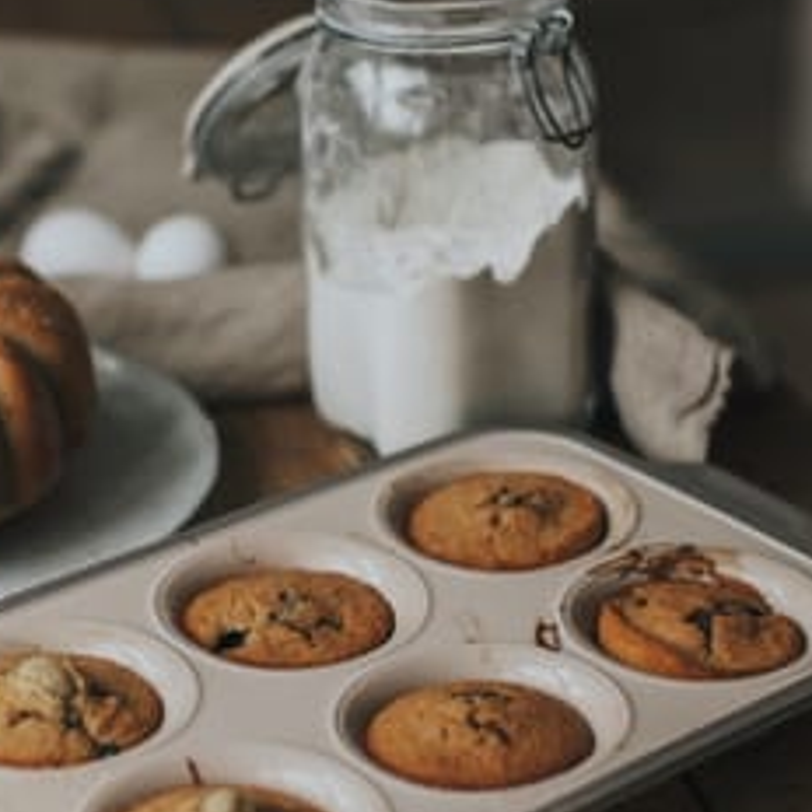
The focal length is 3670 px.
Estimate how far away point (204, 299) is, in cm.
137.4
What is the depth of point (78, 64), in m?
1.64
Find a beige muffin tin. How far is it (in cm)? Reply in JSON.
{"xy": [330, 705], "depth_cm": 110.6}
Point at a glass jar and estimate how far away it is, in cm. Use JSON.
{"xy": [432, 183], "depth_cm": 130.3}
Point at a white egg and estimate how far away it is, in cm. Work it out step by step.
Location: (78, 243)
Opposite edges: (22, 236), (134, 253)
Apparent size = sqrt((134 - 22)**2 + (253 - 236)**2) = 113 px
Real size ~ 4.4 cm
Distance = focal length * real size / apparent size = 3670 * 4.4 / 113 = 142.9 cm
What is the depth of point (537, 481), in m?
1.23
